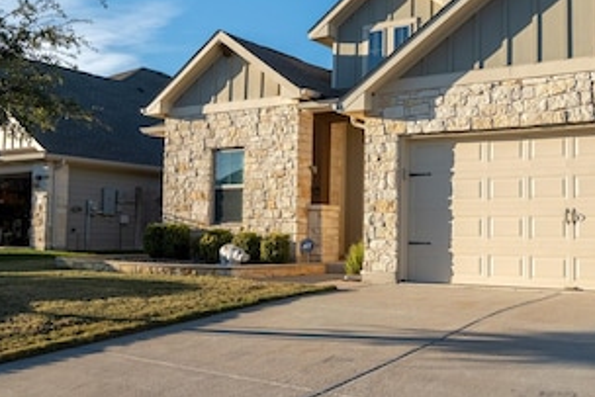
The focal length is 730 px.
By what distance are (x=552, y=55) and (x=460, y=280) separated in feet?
11.1

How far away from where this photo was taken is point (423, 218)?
35.5 ft

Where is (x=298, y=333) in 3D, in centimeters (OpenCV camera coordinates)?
(2, 127, 691)

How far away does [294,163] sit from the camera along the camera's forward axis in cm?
1450

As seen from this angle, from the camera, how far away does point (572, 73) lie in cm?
950

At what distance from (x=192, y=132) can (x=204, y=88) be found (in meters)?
0.97

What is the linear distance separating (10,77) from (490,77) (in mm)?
6223

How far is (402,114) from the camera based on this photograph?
35.9 ft

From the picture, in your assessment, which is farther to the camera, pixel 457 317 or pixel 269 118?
pixel 269 118

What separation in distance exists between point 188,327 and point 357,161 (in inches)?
354

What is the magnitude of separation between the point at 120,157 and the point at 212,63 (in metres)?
5.65

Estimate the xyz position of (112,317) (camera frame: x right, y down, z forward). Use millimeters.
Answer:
(-1901, 1237, 7779)

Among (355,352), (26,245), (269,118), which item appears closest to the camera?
(355,352)

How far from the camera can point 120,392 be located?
17.0ft

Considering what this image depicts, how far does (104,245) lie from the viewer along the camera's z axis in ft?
67.1

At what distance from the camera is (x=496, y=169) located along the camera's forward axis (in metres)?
10.2

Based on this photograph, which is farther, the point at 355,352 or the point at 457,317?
the point at 457,317

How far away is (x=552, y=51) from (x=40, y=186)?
1400cm

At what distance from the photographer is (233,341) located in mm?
6670

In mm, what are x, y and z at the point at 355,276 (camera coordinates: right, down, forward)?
(945, 1256, 11723)

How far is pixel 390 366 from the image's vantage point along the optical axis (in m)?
5.51

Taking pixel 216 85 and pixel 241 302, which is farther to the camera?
pixel 216 85

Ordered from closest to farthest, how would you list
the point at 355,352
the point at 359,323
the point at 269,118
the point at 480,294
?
the point at 355,352 → the point at 359,323 → the point at 480,294 → the point at 269,118
